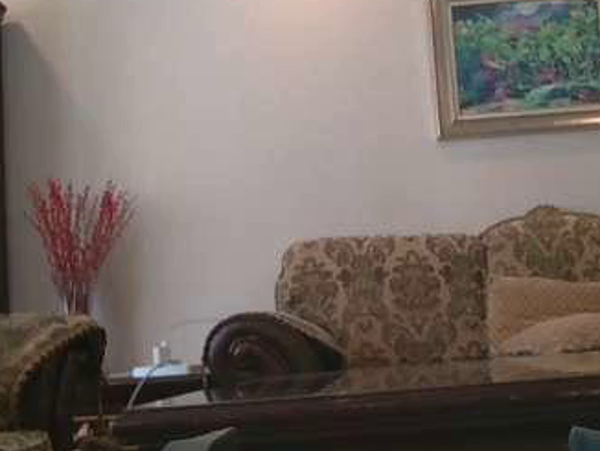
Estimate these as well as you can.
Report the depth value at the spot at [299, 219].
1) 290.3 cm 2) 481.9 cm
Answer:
1) 290.3 cm
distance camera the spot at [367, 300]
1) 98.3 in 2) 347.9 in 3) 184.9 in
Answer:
1) 98.3 in
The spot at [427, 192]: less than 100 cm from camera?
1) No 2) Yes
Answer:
1) No
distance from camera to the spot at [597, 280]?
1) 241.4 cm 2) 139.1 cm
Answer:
1) 241.4 cm
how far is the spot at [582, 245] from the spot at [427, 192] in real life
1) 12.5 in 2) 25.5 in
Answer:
2) 25.5 in
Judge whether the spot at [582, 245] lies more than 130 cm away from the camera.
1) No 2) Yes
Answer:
2) Yes
